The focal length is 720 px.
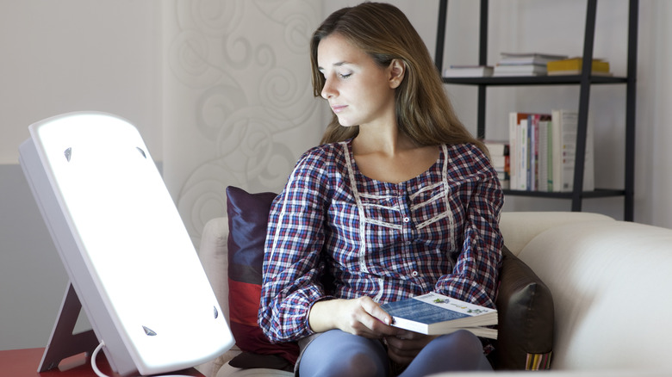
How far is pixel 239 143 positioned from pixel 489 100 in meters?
1.21

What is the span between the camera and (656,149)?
8.84 feet

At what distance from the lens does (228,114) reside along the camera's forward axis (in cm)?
269

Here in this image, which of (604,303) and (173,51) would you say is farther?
(173,51)

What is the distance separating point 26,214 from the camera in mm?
2299

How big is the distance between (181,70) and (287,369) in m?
1.36

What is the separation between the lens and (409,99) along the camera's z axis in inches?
66.6

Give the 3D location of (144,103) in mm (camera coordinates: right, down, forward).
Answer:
(-676, -299, 2541)

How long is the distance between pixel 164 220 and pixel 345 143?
541mm

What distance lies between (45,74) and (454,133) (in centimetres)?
140

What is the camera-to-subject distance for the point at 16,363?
1.31 m

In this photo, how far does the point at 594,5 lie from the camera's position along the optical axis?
102 inches

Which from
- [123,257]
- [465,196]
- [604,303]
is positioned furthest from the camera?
[465,196]

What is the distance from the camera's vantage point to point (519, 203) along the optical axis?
319 centimetres

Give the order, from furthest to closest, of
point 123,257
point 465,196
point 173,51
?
point 173,51 → point 465,196 → point 123,257

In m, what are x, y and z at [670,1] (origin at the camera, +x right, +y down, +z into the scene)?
(1.21, -0.68, 2.61)

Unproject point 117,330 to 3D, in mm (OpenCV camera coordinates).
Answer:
(-332, 216, 1095)

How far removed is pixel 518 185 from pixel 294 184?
4.90 ft

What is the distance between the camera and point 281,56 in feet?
9.10

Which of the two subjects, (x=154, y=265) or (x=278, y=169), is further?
(x=278, y=169)

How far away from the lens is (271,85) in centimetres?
277

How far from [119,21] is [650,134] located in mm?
1970
